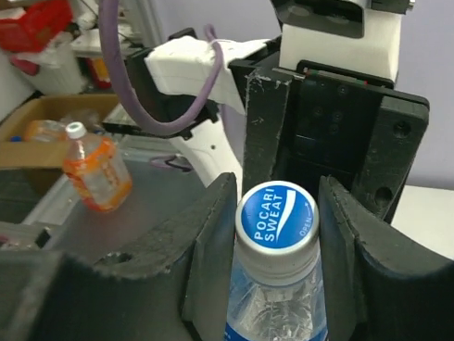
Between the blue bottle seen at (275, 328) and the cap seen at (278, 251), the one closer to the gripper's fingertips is the cap.
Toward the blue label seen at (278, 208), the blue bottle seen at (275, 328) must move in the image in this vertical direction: up.
